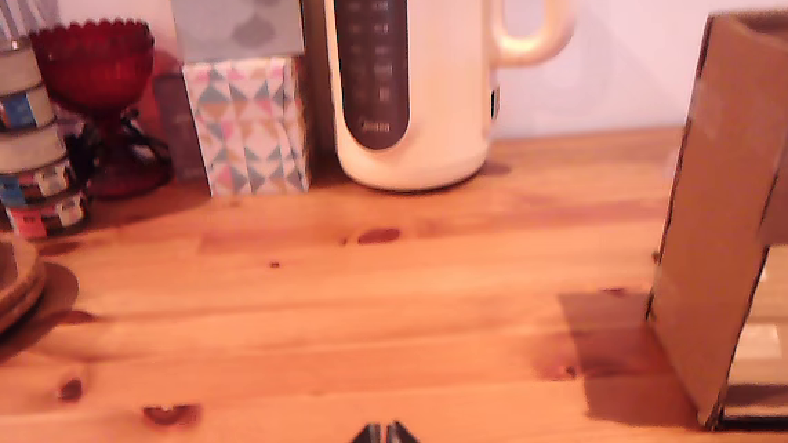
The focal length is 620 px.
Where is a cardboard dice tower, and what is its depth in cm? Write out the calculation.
Location: (726, 222)
Edge pixels: (720, 13), (720, 428)
Size in the image = 428 - 13 = 415 px
Physical size ≈ 18.7 cm
Depth = focal length × physical size / size in the image = 620 × 18.7 / 415 = 27.9 cm
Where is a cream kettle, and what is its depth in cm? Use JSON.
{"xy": [416, 71], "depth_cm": 50.0}
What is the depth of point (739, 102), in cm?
25.2
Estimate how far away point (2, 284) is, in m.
0.410
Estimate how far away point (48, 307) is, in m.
0.452
